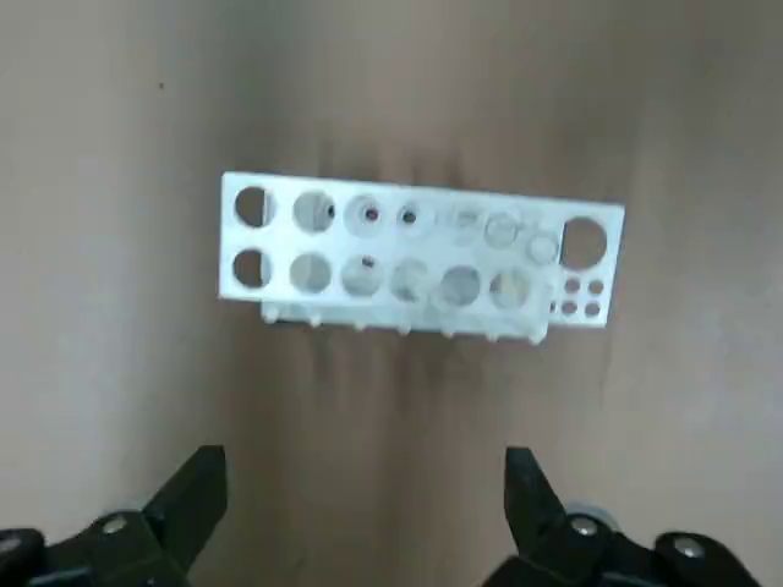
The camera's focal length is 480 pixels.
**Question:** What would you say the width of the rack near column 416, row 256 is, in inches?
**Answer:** It's about 3.3 in across.

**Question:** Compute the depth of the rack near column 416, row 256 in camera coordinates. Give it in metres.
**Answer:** It's 0.263 m away.

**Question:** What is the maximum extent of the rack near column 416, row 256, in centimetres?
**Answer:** I make the rack near column 416, row 256 about 22.2 cm.

